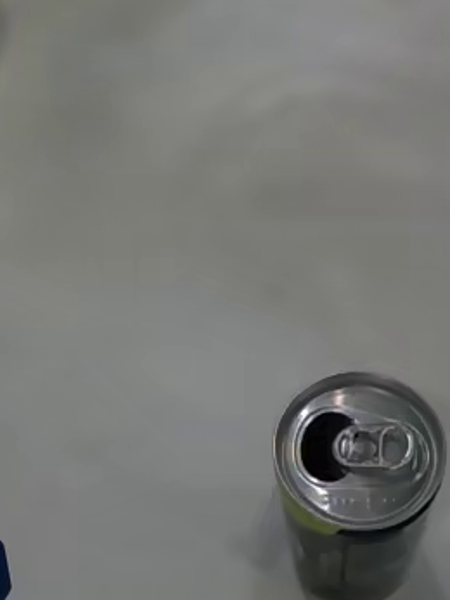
[INFO] measured distance the point at <433, 134> to the point at <151, 512> (cm): 28.9
[INFO] shiny metal can position in the image: <355, 479>
[INFO] estimated depth of the point at <186, 267> (cm): 39.1
